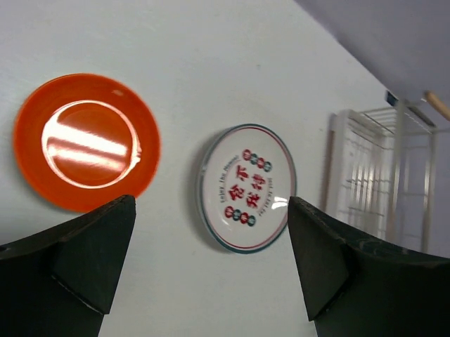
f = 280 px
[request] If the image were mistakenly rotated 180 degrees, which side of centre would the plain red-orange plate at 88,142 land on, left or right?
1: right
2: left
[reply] 1
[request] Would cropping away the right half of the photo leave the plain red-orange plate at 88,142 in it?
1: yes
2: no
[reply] 1
